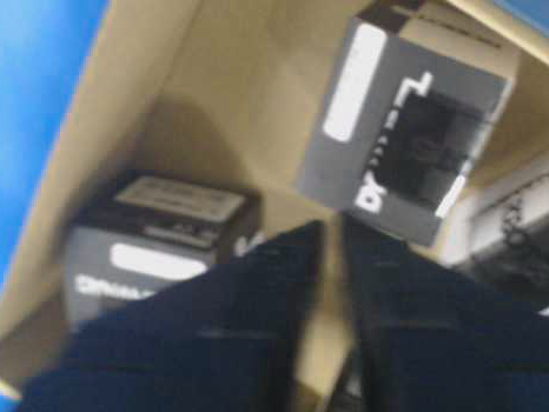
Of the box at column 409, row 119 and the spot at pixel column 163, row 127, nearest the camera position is the box at column 409, row 119.
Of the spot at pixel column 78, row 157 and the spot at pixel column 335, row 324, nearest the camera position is the spot at pixel column 78, row 157.
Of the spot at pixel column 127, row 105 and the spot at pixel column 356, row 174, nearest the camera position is the spot at pixel column 356, row 174.
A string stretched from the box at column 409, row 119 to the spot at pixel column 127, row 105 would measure 10.9 cm.
